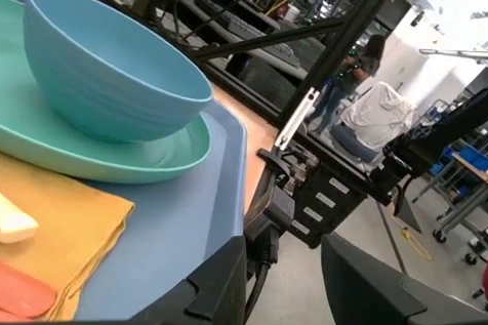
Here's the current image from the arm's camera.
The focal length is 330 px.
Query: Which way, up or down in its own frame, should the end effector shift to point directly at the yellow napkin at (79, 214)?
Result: down
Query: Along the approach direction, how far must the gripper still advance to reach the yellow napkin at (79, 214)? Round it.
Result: 3 in
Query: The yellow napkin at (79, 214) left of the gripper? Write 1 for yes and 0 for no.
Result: 1
